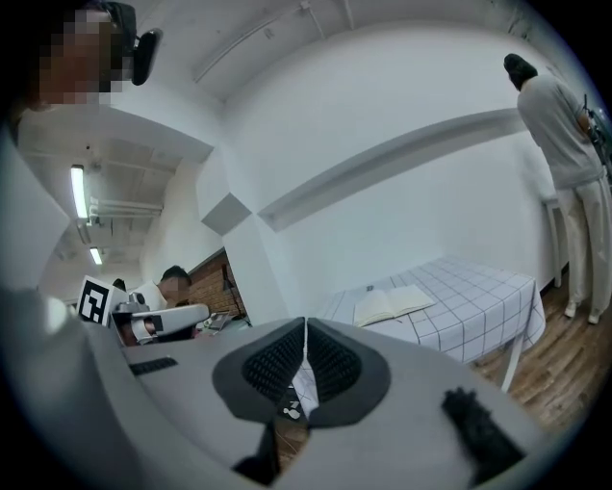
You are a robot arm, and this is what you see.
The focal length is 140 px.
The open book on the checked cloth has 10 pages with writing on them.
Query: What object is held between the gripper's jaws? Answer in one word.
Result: Nothing
Query: What depth would a depth sensor at the camera report for the spot at [378, 318]? Use millimetres. Answer in JSON.
Result: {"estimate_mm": 425}
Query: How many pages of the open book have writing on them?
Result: The open book has 10 pages with writing on them.
Query: Find the depth of the notebook @ [393, 303]. Use millimetres. Answer in JSON.
Result: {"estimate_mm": 456}
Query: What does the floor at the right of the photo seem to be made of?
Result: Wood planks
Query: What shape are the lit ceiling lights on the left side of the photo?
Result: They are long, thin rectangles.
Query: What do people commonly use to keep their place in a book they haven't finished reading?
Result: A bookmark
